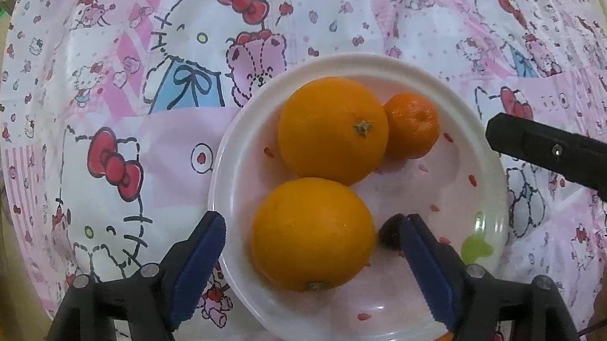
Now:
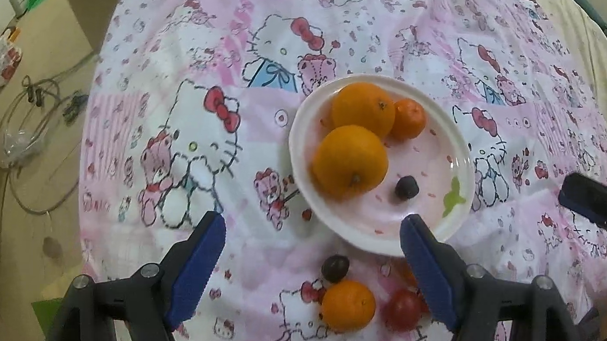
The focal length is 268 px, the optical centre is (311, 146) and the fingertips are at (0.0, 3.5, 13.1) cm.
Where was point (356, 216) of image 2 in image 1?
[329, 304]
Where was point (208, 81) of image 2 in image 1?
[92, 123]
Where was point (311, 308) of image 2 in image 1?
out of view
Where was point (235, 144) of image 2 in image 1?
[139, 217]
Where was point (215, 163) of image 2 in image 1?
[119, 254]
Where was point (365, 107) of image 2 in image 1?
[333, 137]
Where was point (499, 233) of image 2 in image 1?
[529, 272]
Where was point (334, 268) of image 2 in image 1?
out of view
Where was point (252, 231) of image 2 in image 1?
[189, 333]
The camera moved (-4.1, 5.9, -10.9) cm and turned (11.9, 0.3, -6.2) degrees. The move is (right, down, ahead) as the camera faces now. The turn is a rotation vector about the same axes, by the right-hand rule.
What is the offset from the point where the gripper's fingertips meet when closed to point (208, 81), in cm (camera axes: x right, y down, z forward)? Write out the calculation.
Match in image 1: (92, 123)
Lens distortion: too large to triangulate
Estimated depth ≈ 23.7 cm
Right of the camera ≈ -9.9 cm
Down from the camera ≈ -6.2 cm
From the fingertips = (right, down, depth) - fingertips = (-9.9, -6.2, 23.7) - (0.0, 3.5, 13.1) = (-9.9, -9.7, 10.6) cm
Between the fingers? no
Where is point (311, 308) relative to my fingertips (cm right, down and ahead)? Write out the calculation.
Match in image 1: out of view, so can't triangulate
Estimated depth ≈ 18.8 cm
Right of the camera ≈ 0.0 cm
Down from the camera ≈ 13.1 cm
From the fingertips = (right, down, depth) - fingertips = (0.0, 13.1, 18.8) - (0.0, 3.5, 13.1) = (0.0, 9.6, 5.7) cm
Between the fingers? no
